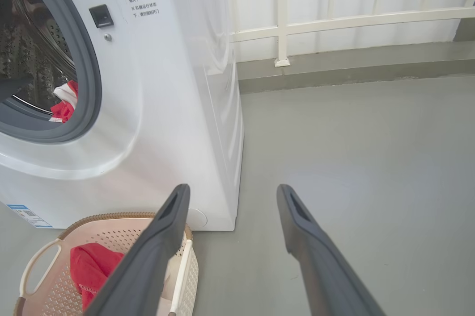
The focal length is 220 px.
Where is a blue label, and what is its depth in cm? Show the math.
Location: (27, 216)
Opposite edges: (13, 204), (45, 228)
Size in pixels = √((45 − 13)² + (228 − 204)²) = 40 px
Physical size ≈ 9.9 cm
Distance from the camera = focal length × physical size ÷ size in pixels = 220 × 9.9 ÷ 40 = 54.5 cm
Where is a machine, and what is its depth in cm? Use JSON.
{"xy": [172, 106], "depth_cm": 27.1}
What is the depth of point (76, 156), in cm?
38.0
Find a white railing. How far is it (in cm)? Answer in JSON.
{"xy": [282, 30], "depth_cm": 83.2}
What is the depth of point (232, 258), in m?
0.440
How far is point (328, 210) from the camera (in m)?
0.490
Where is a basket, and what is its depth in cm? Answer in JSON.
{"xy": [118, 217], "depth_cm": 41.1}
